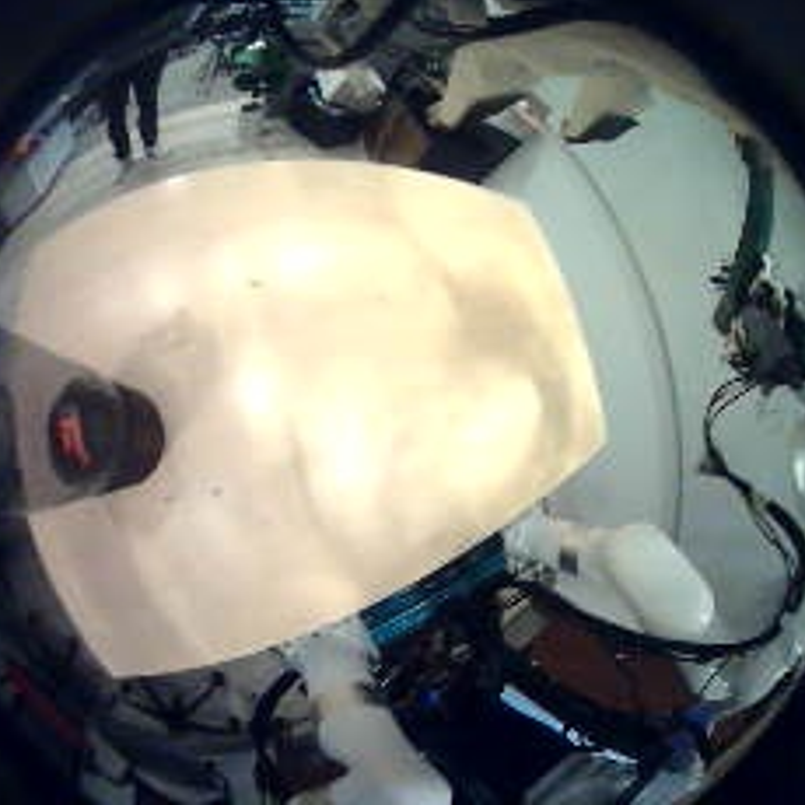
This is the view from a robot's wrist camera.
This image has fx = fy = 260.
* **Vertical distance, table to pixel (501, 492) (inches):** 0.0
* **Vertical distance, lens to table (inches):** 13.4
